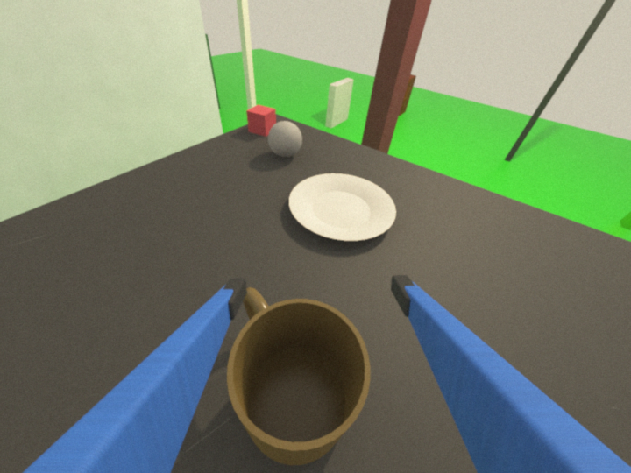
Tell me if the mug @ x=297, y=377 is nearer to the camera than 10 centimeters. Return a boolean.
false
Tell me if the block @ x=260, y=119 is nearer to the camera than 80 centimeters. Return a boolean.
true
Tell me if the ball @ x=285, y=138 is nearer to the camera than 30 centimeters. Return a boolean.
false
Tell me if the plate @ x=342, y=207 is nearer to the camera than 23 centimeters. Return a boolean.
false
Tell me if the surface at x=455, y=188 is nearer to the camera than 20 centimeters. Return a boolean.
false
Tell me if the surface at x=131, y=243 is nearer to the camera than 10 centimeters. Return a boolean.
false
